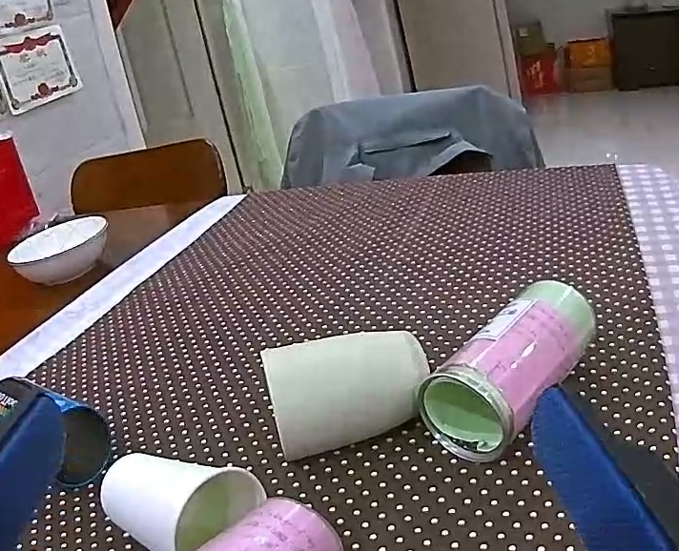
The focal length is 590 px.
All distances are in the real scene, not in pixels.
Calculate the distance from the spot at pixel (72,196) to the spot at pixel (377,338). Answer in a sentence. The segment joining the spot at pixel (72,196) and the spot at pixel (377,338) has a length of 115.7 centimetres.
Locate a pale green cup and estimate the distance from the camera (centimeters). (343,390), 36.7 centimetres
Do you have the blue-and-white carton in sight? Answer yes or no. No.
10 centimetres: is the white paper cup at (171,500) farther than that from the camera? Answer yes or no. Yes.
